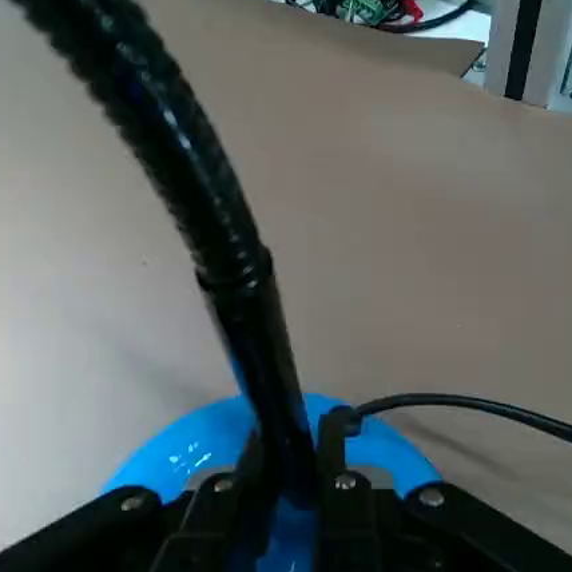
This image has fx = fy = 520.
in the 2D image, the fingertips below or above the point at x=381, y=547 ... Above
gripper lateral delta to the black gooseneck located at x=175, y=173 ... Left by 10 millimeters
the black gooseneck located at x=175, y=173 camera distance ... 62 millimeters
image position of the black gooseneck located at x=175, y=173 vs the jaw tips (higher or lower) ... Higher
